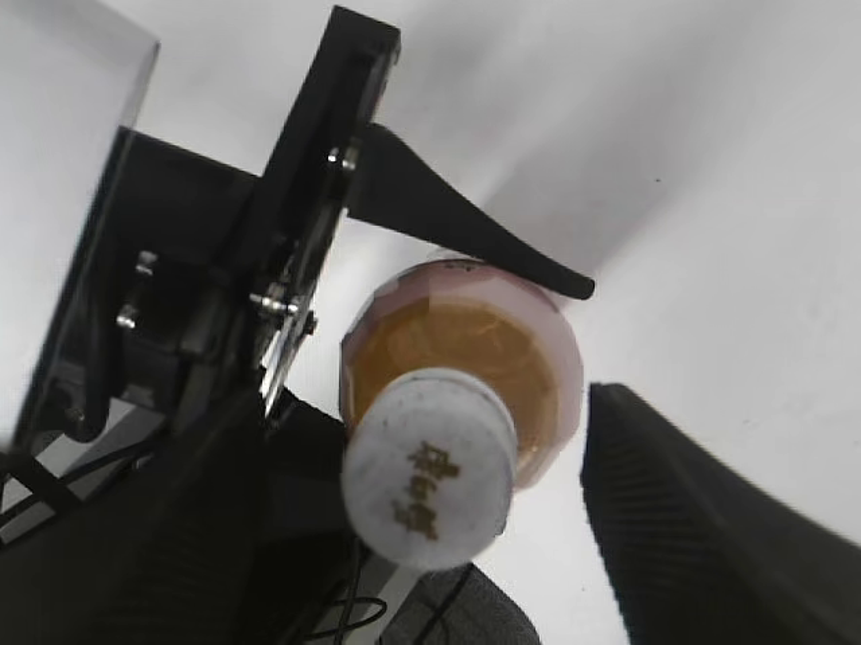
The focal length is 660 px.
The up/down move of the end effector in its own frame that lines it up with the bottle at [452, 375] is 9 mm up.
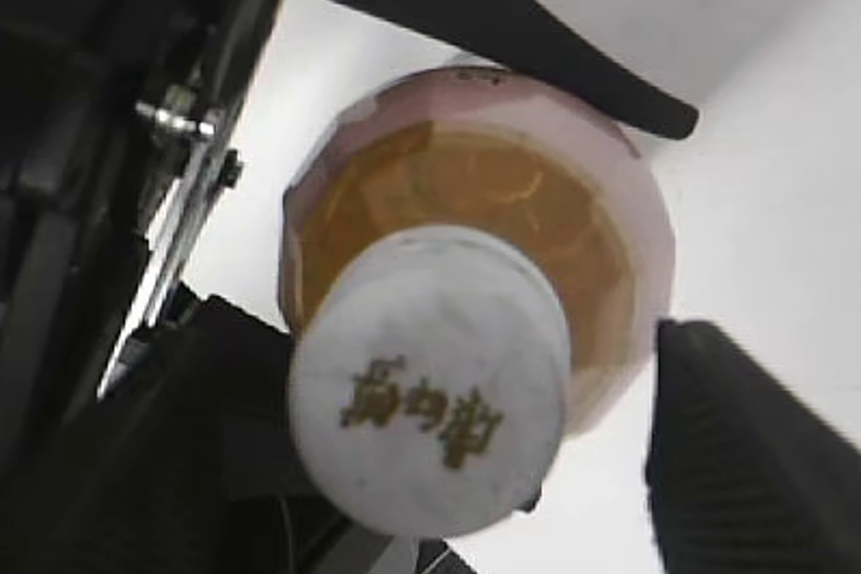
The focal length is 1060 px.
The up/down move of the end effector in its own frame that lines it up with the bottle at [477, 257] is 19 mm up.
